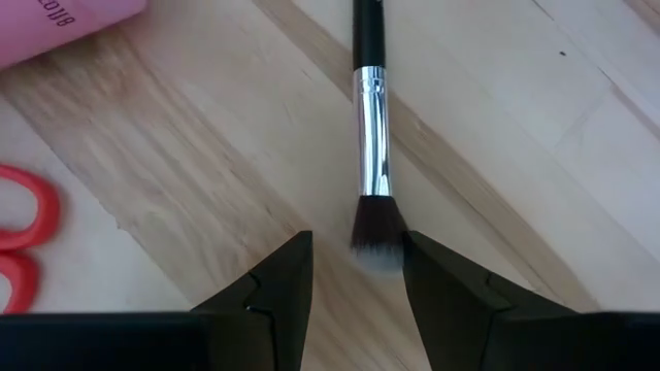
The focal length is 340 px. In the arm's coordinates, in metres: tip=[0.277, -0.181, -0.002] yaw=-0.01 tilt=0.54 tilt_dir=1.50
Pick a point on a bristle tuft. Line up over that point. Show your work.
Bristle tuft: at (373, 239)
Where the gripper would land: (361, 247)
Gap right in the image ≈ 0.005 m
Gap up in the image ≈ 0.003 m
Image right, in the arm's axes = (cos(yaw), sin(yaw)) = (cos(-0.01), sin(-0.01)) = (1.000, -0.010)
Image up, in the arm's axes = (-sin(yaw), cos(yaw)) = (0.010, 1.000)
Move = gap right × image right + gap up × image up = 0.005 × (1.000, -0.010) + 0.003 × (0.010, 1.000) = (0.005, 0.003) m
Target = tip + move = (0.277, -0.181) + (0.005, 0.003) = (0.282, -0.178) m
Distance to move = √(0.005² + 0.003²) = 0.006 m
Lined up before the move (within 0.02 m)? 0.006 < 0.02, so yes
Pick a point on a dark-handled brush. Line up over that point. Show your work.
Dark-handled brush: at (372, 113)
Where the gripper would land: (361, 247)
Gap right in the image ≈ 0.006 m
Gap up in the image ≈ 0.047 m
Image right, in the arm's axes = (cos(yaw), sin(yaw)) = (cos(-0.01), sin(-0.01)) = (1.000, -0.010)
Image up, in the arm's axes = (-sin(yaw), cos(yaw)) = (0.010, 1.000)
Move = gap right × image right + gap up × image up = 0.006 × (1.000, -0.010) + 0.047 × (0.010, 1.000) = (0.006, 0.047) m
Target = tip + move = (0.277, -0.181) + (0.006, 0.047) = (0.283, -0.134) m
Distance to move = √(0.006² + 0.047²) = 0.047 m
Lined up before the move (within 0.02 m)? 0.047 ≥ 0.02, so no
